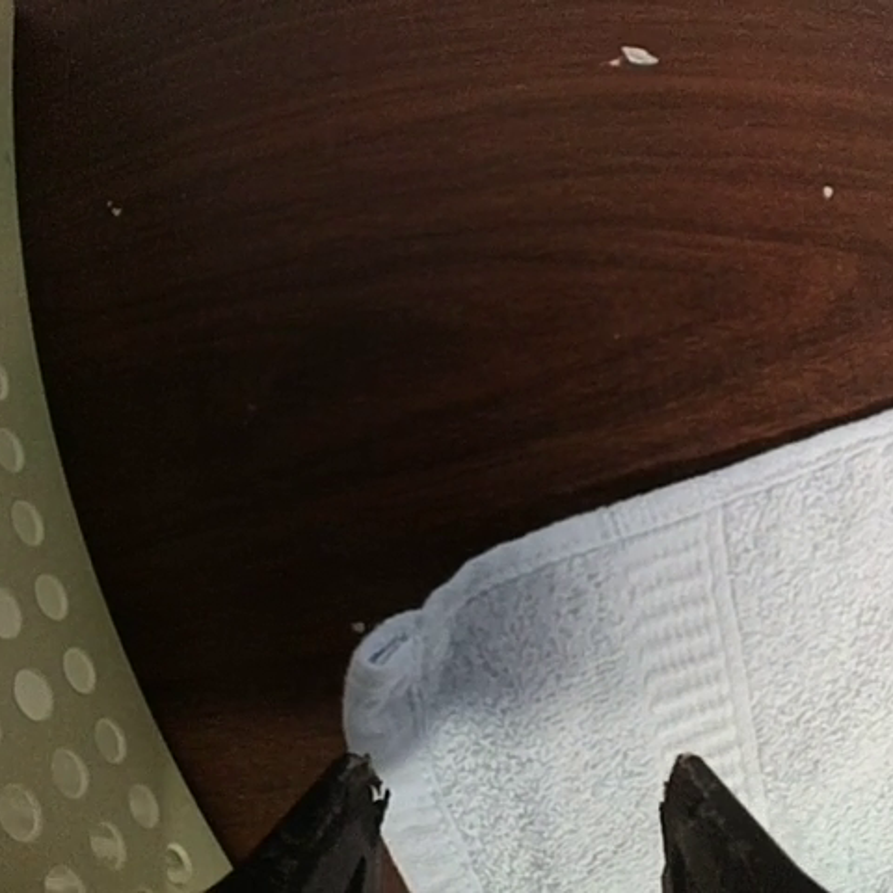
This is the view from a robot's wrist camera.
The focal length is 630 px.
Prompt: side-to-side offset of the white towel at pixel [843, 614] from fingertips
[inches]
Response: right by 2.9 in

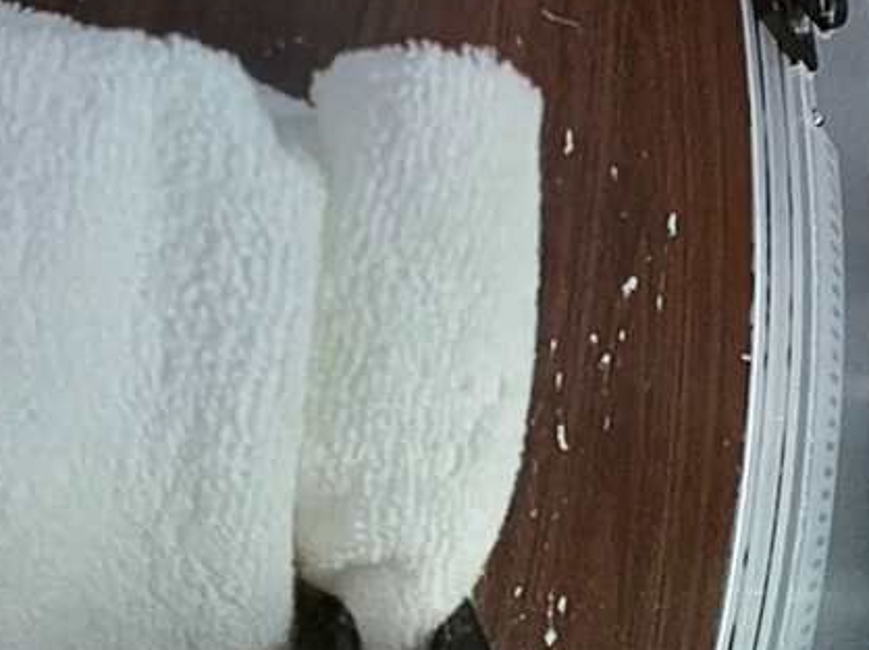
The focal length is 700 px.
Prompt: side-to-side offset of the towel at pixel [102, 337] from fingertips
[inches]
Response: left by 1.2 in

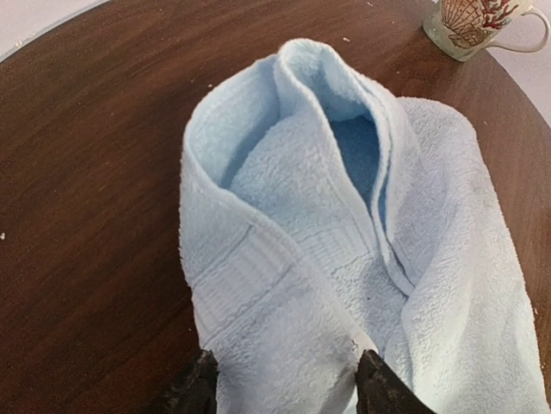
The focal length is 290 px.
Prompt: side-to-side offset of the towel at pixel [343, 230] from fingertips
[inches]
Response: right by 1.0 in

